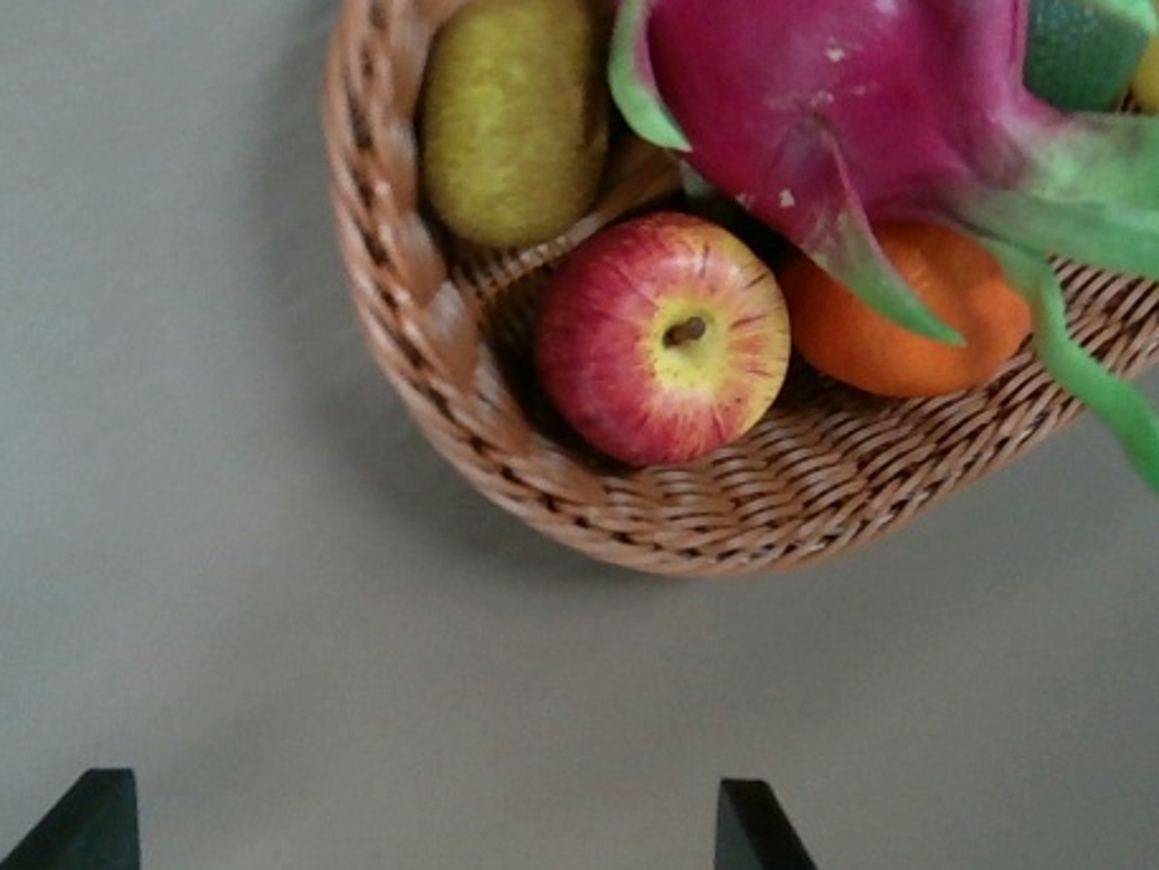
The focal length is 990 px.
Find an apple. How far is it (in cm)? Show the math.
Location: (660, 336)
Edge pixels: (572, 428), (750, 250)
Span in the image = √((750 - 572)² + (428 - 250)²) = 252 px
True span ≈ 6.8 cm
Depth = focal length × true span / span in the image = 990 × 6.8 / 252 = 26.7 cm
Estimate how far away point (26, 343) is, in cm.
29.9
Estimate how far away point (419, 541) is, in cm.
33.9
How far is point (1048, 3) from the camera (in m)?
0.27
